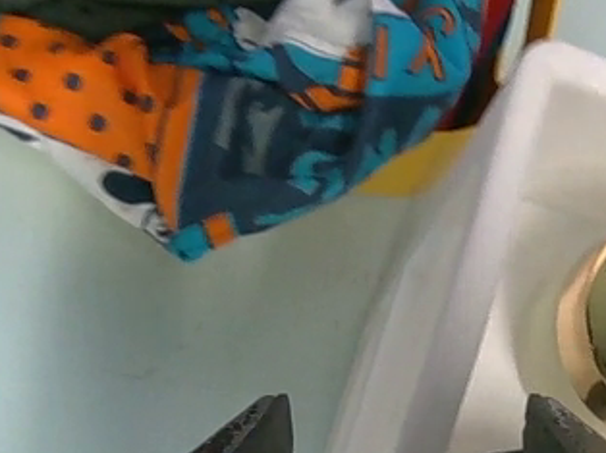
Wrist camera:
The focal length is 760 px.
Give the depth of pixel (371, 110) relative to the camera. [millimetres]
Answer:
About 268 mm
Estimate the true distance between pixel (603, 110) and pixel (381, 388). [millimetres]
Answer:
About 125 mm
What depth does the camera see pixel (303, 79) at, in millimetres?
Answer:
About 295 mm
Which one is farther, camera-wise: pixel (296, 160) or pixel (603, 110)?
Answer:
Pixel (296, 160)
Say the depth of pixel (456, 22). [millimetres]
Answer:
About 294 mm
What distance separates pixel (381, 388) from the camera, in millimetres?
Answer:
About 250 mm
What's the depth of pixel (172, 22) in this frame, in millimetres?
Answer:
About 342 mm
